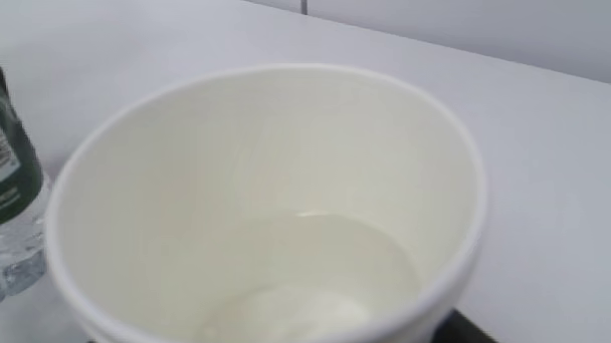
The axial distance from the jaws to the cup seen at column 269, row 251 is 1.6 cm.
